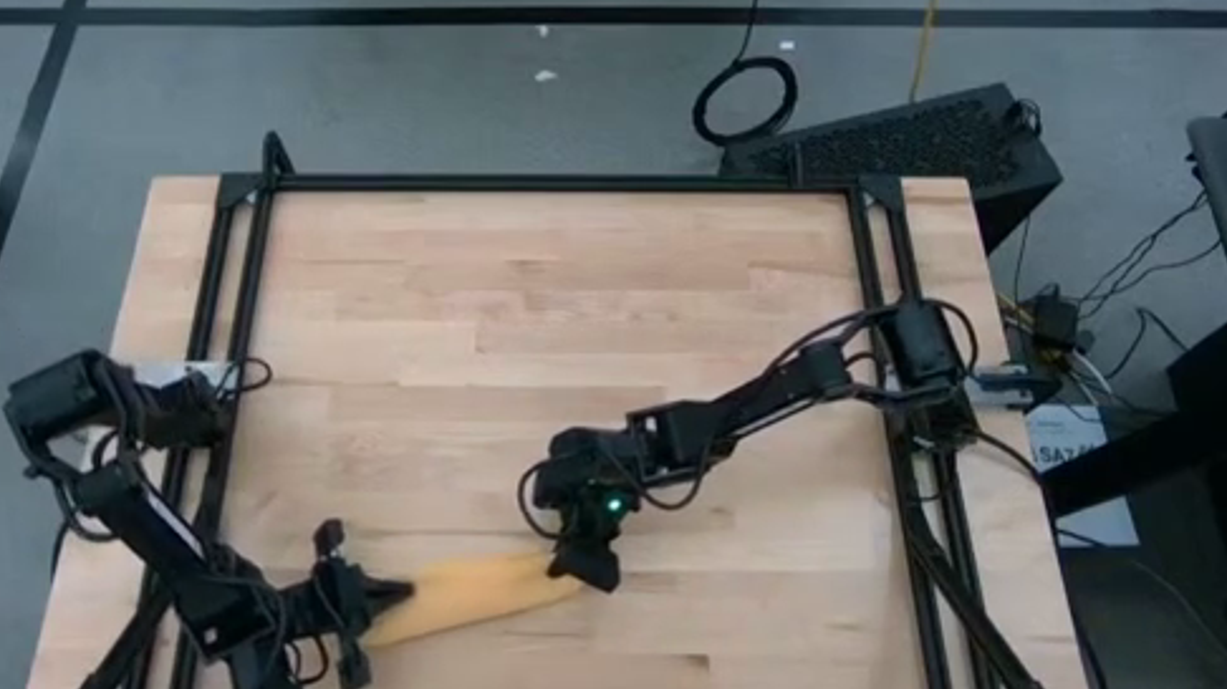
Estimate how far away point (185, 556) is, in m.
0.723
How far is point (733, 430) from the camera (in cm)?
77.6
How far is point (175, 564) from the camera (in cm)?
72.3
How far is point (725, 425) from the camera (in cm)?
78.2
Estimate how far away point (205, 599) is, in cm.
75.4
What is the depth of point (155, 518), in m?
0.687
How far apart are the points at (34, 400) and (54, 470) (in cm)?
6.0
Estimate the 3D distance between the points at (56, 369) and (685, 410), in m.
0.570
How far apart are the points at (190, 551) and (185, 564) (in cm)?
1.4
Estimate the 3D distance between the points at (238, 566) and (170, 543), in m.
0.098
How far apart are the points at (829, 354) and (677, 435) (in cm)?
18.7
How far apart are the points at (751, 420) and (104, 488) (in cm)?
56.3
